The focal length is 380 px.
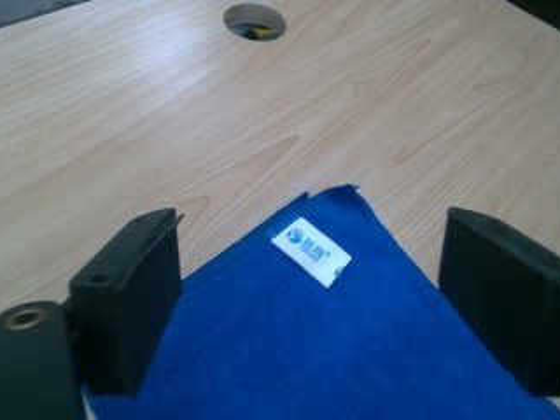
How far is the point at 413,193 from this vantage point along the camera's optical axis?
230 millimetres

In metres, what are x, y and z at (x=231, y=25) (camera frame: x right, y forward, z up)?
(-0.037, 0.289, 0.141)

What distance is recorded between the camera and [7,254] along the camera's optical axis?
16.8 cm

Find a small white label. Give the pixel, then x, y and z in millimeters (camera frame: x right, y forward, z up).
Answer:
[312,252], at (16, 191, -22)

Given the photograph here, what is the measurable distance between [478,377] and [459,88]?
0.21 metres

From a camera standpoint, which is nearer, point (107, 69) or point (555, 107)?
point (107, 69)

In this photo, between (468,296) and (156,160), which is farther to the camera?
(156,160)

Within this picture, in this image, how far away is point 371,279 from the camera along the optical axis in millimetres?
191

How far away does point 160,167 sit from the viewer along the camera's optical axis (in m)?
0.21

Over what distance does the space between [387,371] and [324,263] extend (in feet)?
0.18

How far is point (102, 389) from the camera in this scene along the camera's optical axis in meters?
0.07

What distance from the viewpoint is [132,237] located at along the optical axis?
80 mm

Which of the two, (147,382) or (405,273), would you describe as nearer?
(147,382)

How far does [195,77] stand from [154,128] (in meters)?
0.05

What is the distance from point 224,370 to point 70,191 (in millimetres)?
118

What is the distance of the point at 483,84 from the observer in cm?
30.3

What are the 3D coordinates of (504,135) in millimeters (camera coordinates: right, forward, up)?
(161, 274, 53)

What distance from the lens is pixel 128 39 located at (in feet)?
0.85
